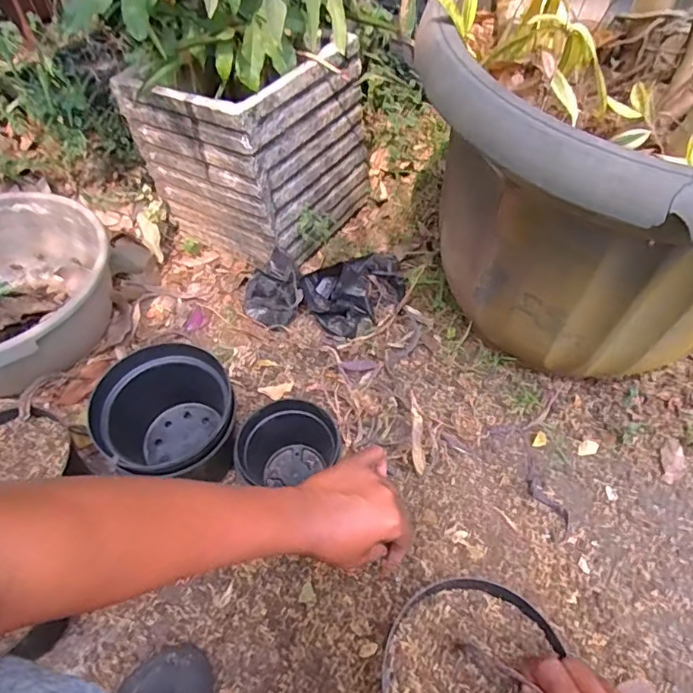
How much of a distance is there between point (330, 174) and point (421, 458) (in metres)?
0.57

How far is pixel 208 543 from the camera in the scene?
0.35m

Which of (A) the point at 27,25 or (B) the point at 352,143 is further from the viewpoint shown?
(A) the point at 27,25

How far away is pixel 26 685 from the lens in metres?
0.23

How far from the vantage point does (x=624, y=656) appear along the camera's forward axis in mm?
628

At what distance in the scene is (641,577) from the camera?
68.6 cm

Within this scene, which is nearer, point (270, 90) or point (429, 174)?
point (270, 90)

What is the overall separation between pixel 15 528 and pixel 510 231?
0.58 metres

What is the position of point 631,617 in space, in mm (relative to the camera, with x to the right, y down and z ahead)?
(354, 337, 657)

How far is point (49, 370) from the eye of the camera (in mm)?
822

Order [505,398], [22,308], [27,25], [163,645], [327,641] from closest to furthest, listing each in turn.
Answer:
[327,641]
[163,645]
[505,398]
[22,308]
[27,25]

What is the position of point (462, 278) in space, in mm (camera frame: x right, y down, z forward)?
(178, -104, 809)

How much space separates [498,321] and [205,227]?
617 millimetres

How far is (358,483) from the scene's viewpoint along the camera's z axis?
482 millimetres

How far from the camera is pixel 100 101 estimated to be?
1219 millimetres

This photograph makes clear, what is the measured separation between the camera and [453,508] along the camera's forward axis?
64.4 cm

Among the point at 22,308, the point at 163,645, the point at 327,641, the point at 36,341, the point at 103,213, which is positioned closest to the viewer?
the point at 327,641

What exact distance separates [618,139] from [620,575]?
55.1 cm

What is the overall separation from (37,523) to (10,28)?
1.42 meters

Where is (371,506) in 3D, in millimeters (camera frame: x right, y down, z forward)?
(22, 142, 467)

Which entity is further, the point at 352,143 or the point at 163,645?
the point at 352,143

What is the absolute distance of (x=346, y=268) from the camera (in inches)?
35.27

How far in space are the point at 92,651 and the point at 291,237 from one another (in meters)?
0.70
